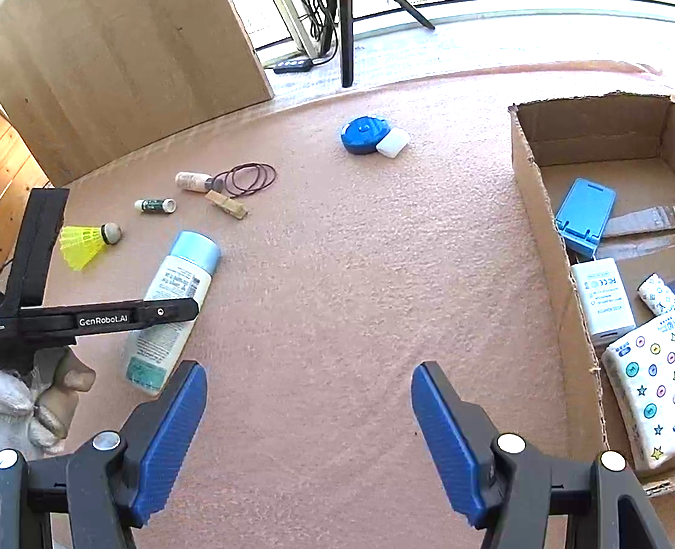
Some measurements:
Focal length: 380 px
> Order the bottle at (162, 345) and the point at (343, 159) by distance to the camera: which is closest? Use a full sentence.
Comparing the bottle at (162, 345) with the point at (343, 159), the nearer to the camera is the bottle at (162, 345).
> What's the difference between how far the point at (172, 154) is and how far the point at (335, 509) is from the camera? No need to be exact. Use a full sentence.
Taking the point at (335, 509) as the reference, the point at (172, 154) is farther away by 12 in.
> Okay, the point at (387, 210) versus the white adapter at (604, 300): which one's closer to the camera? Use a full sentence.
In the depth comparison of the point at (387, 210) and the white adapter at (604, 300), the closer one is the white adapter at (604, 300).
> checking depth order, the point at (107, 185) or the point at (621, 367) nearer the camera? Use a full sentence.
Looking at the point at (107, 185) and the point at (621, 367), what sits nearer the lens is the point at (621, 367).
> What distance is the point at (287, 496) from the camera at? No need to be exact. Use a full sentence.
The distance between the lens and the point at (287, 496) is 8 in.
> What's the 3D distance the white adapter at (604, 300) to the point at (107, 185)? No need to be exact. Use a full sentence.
A straight line from the white adapter at (604, 300) to the point at (107, 185) would be 26 in long.
